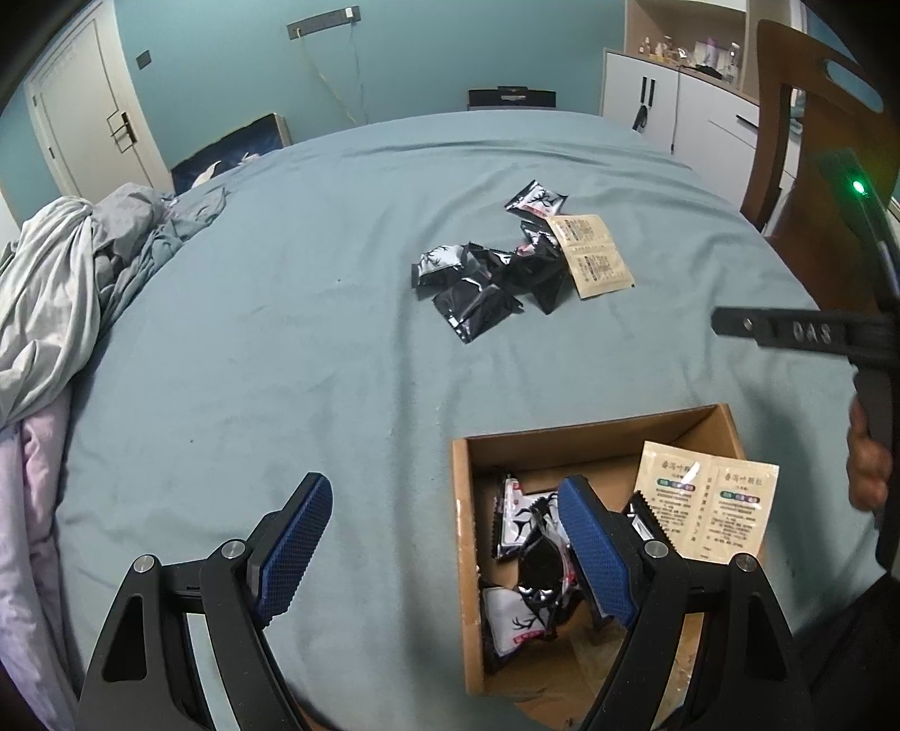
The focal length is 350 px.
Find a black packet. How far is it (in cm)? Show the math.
Pixel: (473, 305)
Edge pixels: (448, 321), (500, 288)
Apparent span = sqrt((500 - 448)**2 + (321 - 288)**2) = 62 px
True span ~ 5.6 cm
Depth = focal length * true span / apparent span = 350 * 5.6 / 62 = 31.6 cm
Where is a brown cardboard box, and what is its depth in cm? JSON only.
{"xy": [539, 463], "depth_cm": 21.9}
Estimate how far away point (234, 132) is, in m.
1.117
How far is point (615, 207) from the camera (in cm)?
40.6
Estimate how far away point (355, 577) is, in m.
0.199
